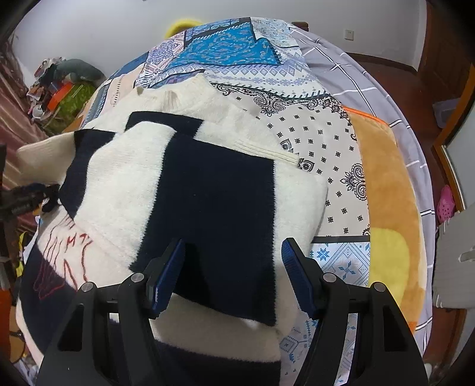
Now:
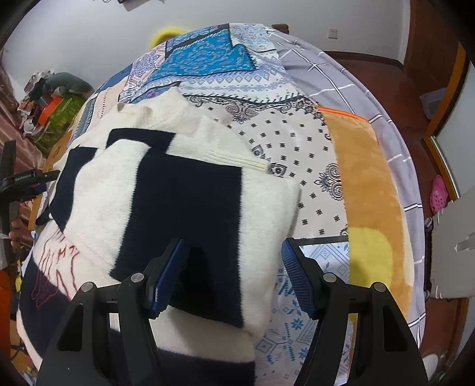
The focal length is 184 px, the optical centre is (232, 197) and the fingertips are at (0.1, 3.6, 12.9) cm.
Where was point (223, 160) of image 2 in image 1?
[254, 151]
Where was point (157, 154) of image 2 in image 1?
[185, 139]
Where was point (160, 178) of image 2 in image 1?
[188, 164]
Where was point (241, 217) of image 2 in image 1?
[275, 210]
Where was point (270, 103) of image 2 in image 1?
[296, 99]
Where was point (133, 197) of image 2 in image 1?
[158, 183]
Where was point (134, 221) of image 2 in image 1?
[158, 210]
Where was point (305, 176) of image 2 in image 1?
[332, 174]
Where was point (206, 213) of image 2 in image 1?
[239, 204]
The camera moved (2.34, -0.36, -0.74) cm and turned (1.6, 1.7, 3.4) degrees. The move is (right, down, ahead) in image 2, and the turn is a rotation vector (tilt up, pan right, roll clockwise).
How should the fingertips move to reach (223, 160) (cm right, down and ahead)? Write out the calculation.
Same point in image 1: (254, 151)
Lens distortion: small
With the camera's turn undone = (254, 151) rotated by (-1.6, -1.7, -3.4) degrees = (246, 155)
Shift in x = 246 - 223 = 23 px
Pixels from centre = 246 - 232 = 14 px
Depth = (focal length * move right - pixels from centre * move ahead) / shift = (184 * 2.34 - 14 * (-0.74)) / 23 = (430.56 - (-10.36)) / 23 = 440.92 / 23 = 19.2 cm
Right of the camera = (x - centre x) * depth / focal length = (223 - 232) * 19.2 / 184 = -0.9 cm
Down from the camera = (y - centre y) * depth / focal length = (160 - 197) * 19.2 / 184 = -3.9 cm
Offset = (right, down, depth) - fingertips = (-0.9, -3.9, 19.2) - (0.1, 3.6, 12.9) = (-1.0, -7.5, 6.3) cm
Between the fingers? no
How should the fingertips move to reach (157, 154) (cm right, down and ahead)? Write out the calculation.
Same point in image 1: (185, 139)
Lens distortion: too large to triangulate
Estimated depth ≈ 17.3 cm
Right of the camera ≈ -7.6 cm
Down from the camera ≈ -4.4 cm
Offset = (right, down, depth) - fingertips = (-7.6, -4.4, 17.3) - (0.1, 3.6, 12.9) = (-7.7, -8.0, 4.4) cm
Between the fingers? no
